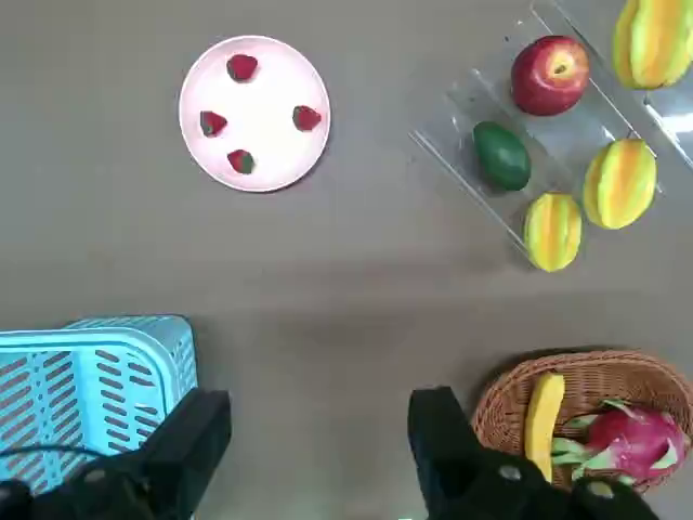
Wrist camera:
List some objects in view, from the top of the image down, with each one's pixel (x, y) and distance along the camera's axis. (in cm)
- red strawberry: [242, 67], 53.9 cm
- red apple: [550, 75], 42.8 cm
- pink plate: [258, 112], 56.6 cm
- red strawberry: [304, 118], 55.5 cm
- red strawberry: [212, 124], 55.1 cm
- clear plastic tray: [561, 147], 60.0 cm
- red strawberry: [242, 160], 56.6 cm
- green avocado: [505, 161], 51.6 cm
- light blue plastic basket: [103, 386], 63.1 cm
- brown wicker basket: [498, 421], 65.2 cm
- pink dragon fruit: [639, 443], 57.5 cm

